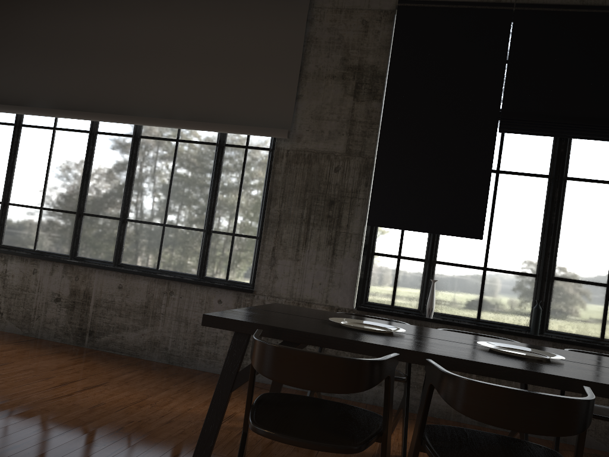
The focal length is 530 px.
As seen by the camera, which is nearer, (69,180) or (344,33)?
(344,33)

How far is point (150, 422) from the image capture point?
4.05 m

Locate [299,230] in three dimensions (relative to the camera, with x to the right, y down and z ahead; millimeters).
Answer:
(-56, -167, 5884)

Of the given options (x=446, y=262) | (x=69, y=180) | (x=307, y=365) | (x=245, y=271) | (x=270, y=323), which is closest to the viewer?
(x=307, y=365)

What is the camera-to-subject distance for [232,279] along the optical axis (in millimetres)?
6121

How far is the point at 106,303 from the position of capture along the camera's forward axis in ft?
20.8

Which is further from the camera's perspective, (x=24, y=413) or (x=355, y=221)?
(x=355, y=221)

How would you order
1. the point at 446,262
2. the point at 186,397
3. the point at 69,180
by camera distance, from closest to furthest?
the point at 186,397, the point at 446,262, the point at 69,180

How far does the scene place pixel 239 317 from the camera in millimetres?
3148

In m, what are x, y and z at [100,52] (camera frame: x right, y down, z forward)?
(-2.53, -2.40, 6.54)

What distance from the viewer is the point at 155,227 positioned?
251 inches

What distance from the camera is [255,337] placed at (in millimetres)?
2537

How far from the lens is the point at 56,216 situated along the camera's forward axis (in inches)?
263

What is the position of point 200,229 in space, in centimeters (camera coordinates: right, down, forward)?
(-123, -19, 624)

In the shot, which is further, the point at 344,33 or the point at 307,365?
the point at 344,33

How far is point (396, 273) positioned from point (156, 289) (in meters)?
2.79

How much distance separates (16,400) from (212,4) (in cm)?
472

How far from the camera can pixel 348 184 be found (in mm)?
5800

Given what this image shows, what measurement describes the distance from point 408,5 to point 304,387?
4877mm

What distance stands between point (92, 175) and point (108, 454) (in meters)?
4.18

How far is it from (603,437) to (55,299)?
623cm

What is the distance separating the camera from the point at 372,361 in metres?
2.37

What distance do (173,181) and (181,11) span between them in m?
2.04
